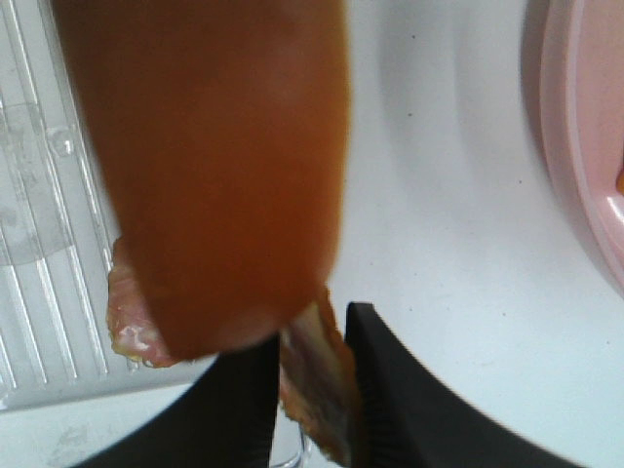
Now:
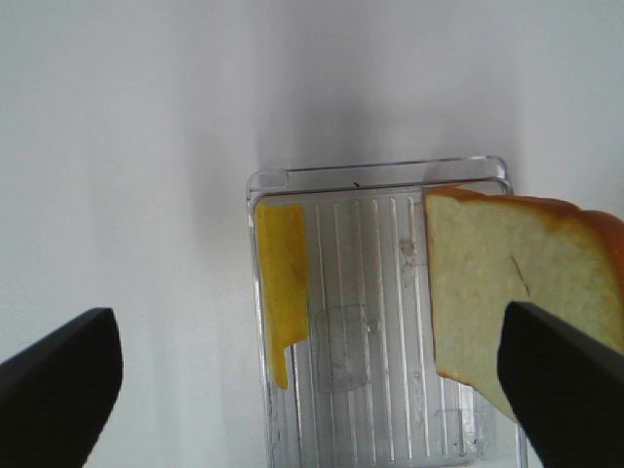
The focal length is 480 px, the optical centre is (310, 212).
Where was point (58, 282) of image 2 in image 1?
out of view
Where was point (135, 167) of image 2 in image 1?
out of view
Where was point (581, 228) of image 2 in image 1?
out of view
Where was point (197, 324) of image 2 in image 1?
out of view
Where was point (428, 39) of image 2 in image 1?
out of view
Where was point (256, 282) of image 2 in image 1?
out of view
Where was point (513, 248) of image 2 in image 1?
out of view
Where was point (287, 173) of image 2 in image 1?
out of view
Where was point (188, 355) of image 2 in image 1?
out of view
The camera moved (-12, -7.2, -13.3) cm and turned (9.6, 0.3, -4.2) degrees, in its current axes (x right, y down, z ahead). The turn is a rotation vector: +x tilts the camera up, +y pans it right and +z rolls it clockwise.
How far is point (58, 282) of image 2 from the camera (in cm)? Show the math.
In image 1: out of view, so can't triangulate
Estimated depth ≈ 28.0 cm
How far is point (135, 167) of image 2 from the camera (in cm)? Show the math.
In image 1: out of view, so can't triangulate
Estimated depth ≈ 28.0 cm
